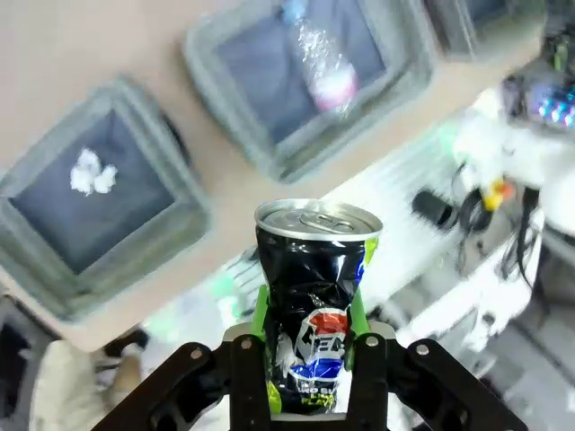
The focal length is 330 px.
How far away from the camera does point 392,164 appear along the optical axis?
0.720 m

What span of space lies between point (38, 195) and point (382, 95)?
50.9 centimetres

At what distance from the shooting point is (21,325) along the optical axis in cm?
114.9

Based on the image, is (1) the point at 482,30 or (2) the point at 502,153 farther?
(2) the point at 502,153

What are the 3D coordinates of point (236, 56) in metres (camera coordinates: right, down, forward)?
(-0.068, -0.206, 0.369)

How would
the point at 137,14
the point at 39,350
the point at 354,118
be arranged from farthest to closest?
the point at 39,350, the point at 354,118, the point at 137,14

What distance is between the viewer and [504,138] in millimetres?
611

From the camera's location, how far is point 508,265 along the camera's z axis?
35.95 inches

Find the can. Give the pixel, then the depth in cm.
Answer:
(315, 306), 12.9 cm

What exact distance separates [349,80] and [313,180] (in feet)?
0.552

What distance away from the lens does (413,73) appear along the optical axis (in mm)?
426

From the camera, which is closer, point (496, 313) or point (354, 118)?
point (354, 118)

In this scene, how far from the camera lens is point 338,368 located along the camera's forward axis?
0.127 metres

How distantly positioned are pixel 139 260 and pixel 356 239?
390 mm

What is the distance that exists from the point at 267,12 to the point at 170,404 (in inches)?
16.41

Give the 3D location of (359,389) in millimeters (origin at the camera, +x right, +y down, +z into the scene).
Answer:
(21, 51, 88)

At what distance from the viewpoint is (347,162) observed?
1.667ft

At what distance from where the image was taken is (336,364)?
0.126m
